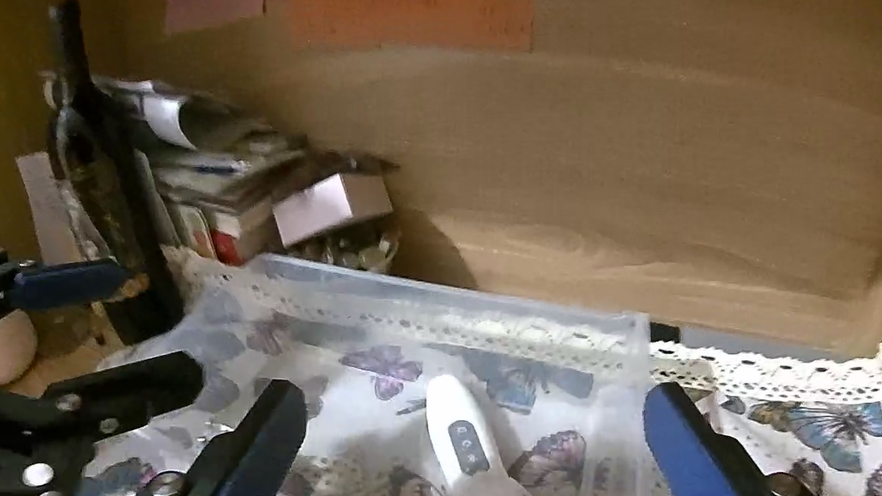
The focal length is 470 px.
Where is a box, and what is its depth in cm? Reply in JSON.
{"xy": [353, 197], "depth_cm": 34.4}
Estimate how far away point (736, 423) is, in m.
0.262
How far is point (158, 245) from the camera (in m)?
0.331
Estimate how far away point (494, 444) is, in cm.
24.3
